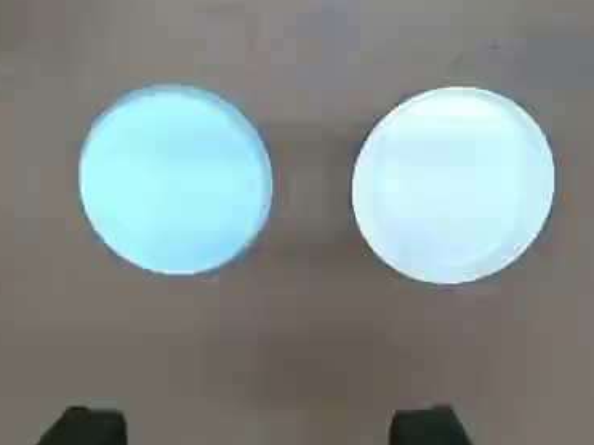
Quick check: width of the round white plastic plate at (453, 176), in cm? Roughly is fine. Reply in plain English.
Answer:
Just about 18 cm.
